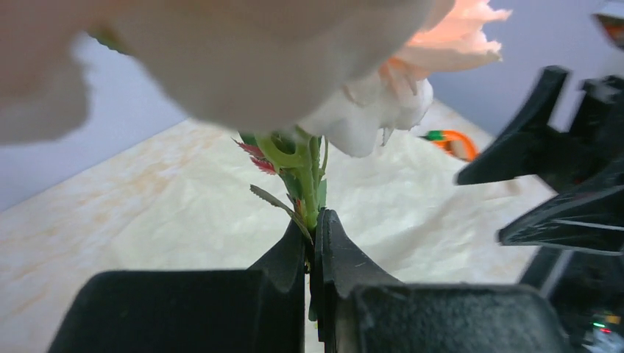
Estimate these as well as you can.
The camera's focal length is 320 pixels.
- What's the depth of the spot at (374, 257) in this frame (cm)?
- 56.5 cm, roughly.
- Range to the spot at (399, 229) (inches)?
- Close to 23.7 in.
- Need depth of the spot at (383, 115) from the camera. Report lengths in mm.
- 94 mm.
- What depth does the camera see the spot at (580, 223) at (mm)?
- About 219 mm.
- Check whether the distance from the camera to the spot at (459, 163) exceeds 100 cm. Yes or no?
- no
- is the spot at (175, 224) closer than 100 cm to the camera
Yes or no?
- yes
